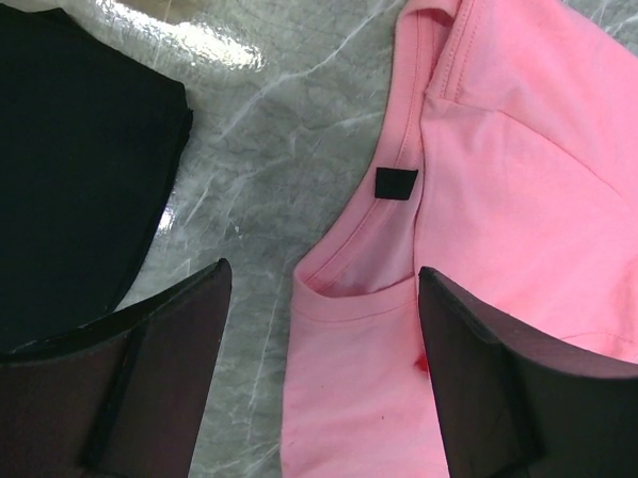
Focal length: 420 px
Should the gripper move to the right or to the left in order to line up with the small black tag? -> right
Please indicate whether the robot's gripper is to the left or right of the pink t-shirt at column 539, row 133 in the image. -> left
